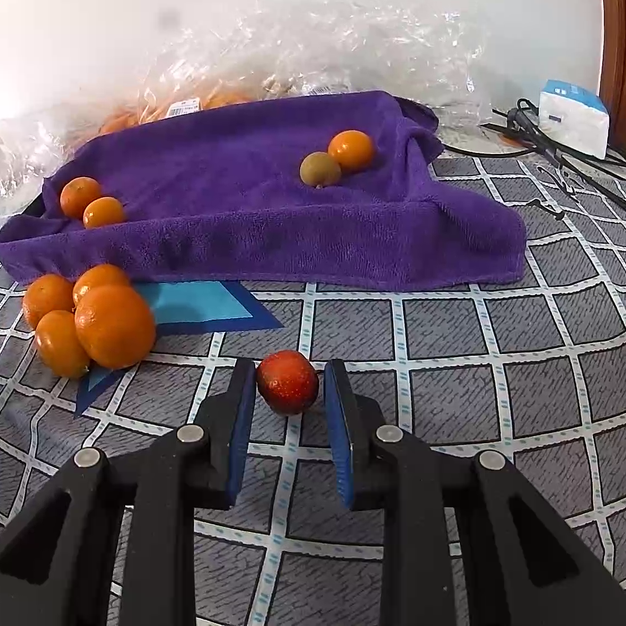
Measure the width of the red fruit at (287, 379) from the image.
About 0.8 in, judging by the image.
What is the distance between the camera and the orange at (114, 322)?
The camera is 5.4 in from the orange at (114, 322).
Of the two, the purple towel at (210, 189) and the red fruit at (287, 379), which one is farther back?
That's the purple towel.
